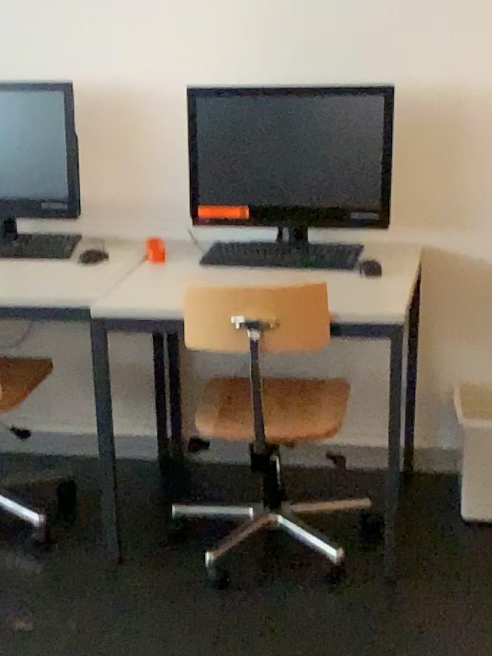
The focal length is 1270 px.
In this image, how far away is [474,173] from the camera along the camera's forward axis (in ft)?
12.5

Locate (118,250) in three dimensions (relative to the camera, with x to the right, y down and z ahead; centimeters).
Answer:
(-39, -23, 390)

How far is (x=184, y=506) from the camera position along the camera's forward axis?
3.71 meters

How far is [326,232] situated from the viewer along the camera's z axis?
368 cm

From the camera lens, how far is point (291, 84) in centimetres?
380

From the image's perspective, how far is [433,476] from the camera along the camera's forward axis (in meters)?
4.03

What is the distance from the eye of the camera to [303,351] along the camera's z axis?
10.7ft

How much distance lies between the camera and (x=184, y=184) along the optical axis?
3.87 metres

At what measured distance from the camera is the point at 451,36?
3.71 meters

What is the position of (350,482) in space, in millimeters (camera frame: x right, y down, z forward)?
(317, 467, 3812)

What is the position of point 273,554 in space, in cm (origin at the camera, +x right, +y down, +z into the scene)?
(7, 61, 340)

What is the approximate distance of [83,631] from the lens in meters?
3.09
